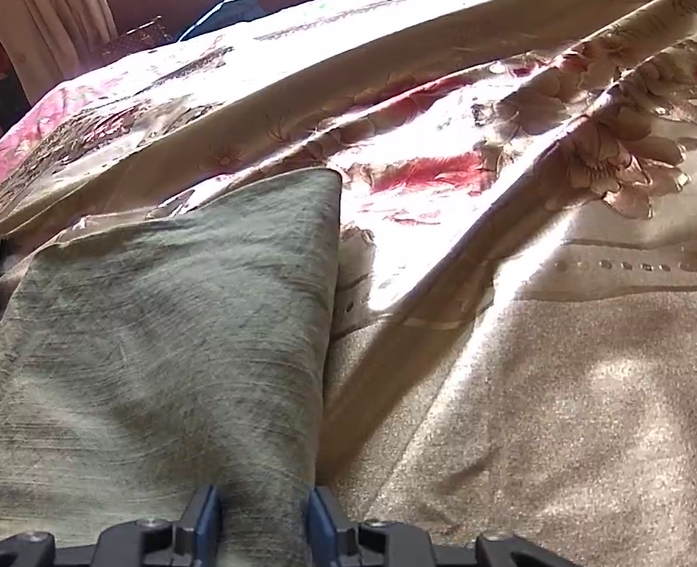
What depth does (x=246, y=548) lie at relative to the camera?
0.128m

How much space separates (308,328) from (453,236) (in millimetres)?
87

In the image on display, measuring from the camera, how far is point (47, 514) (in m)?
0.167

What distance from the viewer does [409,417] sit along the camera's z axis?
18.7cm

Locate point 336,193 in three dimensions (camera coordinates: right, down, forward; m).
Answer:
(-0.005, -0.045, 0.272)

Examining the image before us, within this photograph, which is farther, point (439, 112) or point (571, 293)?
point (439, 112)

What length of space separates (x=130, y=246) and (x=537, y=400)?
22.5cm

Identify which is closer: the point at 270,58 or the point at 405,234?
the point at 405,234

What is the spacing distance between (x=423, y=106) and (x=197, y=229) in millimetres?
205

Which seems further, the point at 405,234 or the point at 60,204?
the point at 60,204

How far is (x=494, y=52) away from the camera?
44.6 cm

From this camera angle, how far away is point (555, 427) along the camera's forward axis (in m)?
0.164

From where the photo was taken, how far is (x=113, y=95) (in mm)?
920

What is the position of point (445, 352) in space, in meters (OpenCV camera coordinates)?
(0.037, 0.026, 0.204)

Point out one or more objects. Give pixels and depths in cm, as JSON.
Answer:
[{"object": "pants", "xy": [156, 376], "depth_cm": 20.2}]

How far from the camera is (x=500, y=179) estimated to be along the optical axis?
0.277 metres

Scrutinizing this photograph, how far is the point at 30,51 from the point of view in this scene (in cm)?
186.2
